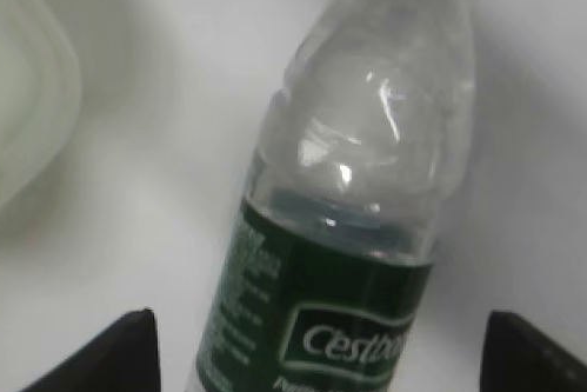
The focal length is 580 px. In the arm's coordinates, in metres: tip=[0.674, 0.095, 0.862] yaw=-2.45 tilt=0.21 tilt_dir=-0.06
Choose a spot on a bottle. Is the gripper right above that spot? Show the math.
Bottle: at (360, 159)
Spot straight below the gripper: (329, 304)
Error right in the image ≈ 0.004 m
Error up in the image ≈ 0.030 m
Image right, in the arm's axes = (cos(yaw), sin(yaw)) = (cos(-2.45), sin(-2.45)) = (-0.770, -0.638)
Image up, in the arm's axes = (-sin(yaw), cos(yaw)) = (0.638, -0.770)
Move = error right × image right + error up × image up = 0.004 × (-0.770, -0.638) + 0.030 × (0.638, -0.770) = (0.016, -0.026) m
Goal = tip + move = (0.674, 0.095) + (0.016, -0.026) = (0.690, 0.069) m
Length of the move = √(0.016² + (-0.026)²) = 0.031 m
Lined up (within 0.02 m)? 0.031 ≥ 0.02, so no
